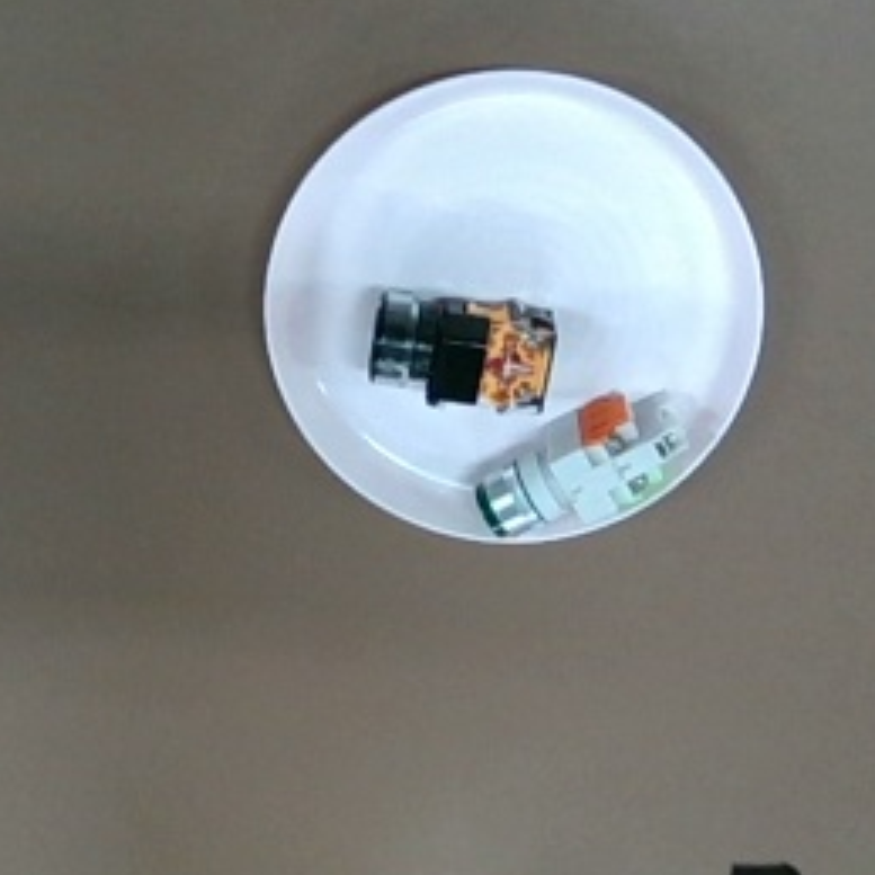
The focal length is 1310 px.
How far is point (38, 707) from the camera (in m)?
0.592
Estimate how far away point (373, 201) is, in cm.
48.6
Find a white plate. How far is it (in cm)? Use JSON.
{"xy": [508, 184], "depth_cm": 48.2}
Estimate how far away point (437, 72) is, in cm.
47.2
